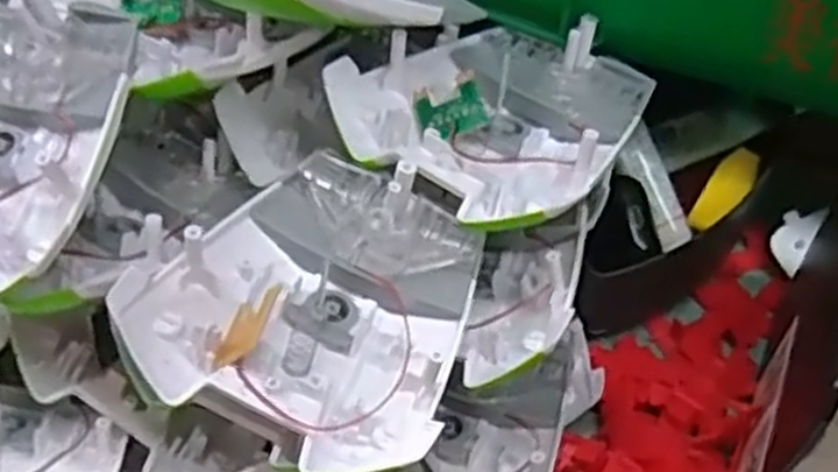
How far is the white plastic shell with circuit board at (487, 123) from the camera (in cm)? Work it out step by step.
Edges: (344, 148), (654, 85)
True size ≈ 11.3 cm
Size in the image = √((654 − 344)² + (148 − 85)²) = 316 px
Focal length ≈ 920 px
Distance = focal length × true size / size in the image = 920 × 11.3 / 316 = 32.9 cm
